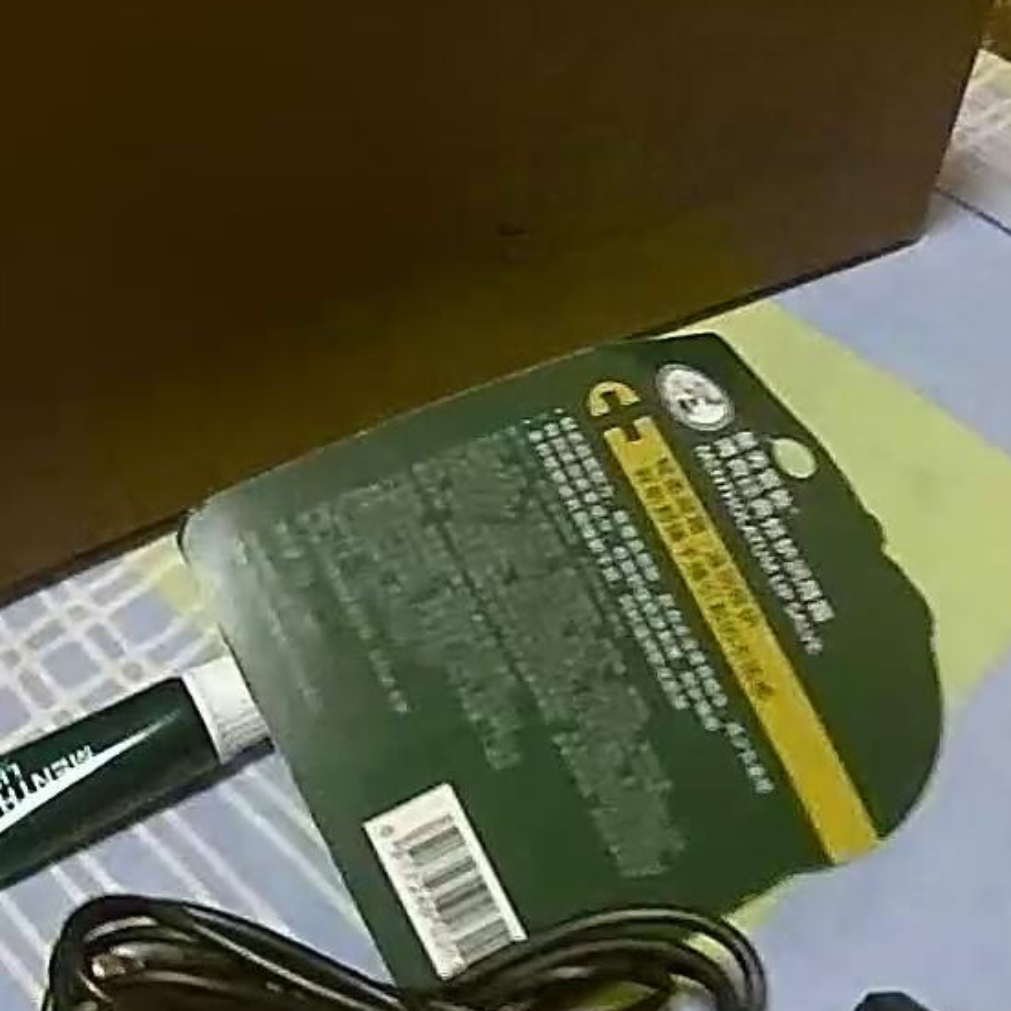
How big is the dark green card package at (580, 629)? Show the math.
True span ≈ 8.6 cm
Endpoints: (476, 391), (704, 913)
Span in pixels = sqrt((704 - 476)^2 + (913 - 391)^2) = 570 px
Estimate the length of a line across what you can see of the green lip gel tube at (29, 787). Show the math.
True span ≈ 1.8 cm
Endpoints: (12, 749), (61, 859)
Span in pixels = sqrt((61 - 12)^2 + (859 - 749)^2) = 120 px
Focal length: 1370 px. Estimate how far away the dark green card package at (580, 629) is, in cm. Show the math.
Distance from the camera = focal length * true span / span in pixels = 1370 * 8.6 / 570 = 20.7 cm
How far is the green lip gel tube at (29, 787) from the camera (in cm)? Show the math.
Distance from the camera = focal length * true span / span in pixels = 1370 * 1.8 / 120 = 20.6 cm
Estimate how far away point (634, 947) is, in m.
0.18
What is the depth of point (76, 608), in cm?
23.0
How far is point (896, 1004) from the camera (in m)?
0.13
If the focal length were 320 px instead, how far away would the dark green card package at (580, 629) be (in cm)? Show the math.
Distance from the camera = focal length * true span / span in pixels = 320 * 8.6 / 570 = 4.8 cm
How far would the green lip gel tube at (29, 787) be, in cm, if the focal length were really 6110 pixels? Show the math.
Distance from the camera = focal length * true span / span in pixels = 6110 * 1.8 / 120 = 91.7 cm
